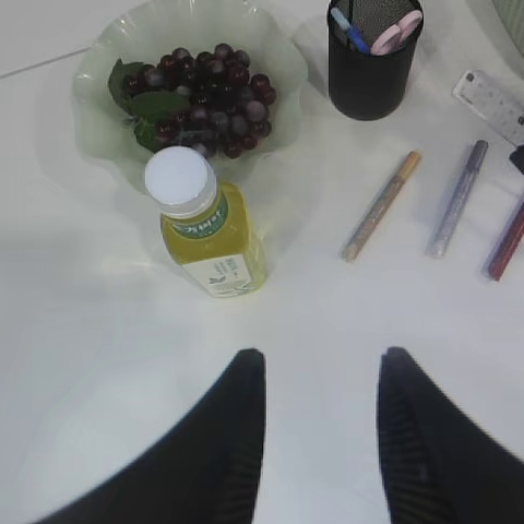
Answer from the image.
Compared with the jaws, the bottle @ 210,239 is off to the left.
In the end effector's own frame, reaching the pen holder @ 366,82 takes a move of 0.04 m to the right, 0.03 m up and 0.41 m forward.
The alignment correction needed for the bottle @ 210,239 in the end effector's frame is 0.07 m to the left and 0.05 m down.
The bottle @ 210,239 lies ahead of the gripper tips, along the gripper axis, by 0.24 m.
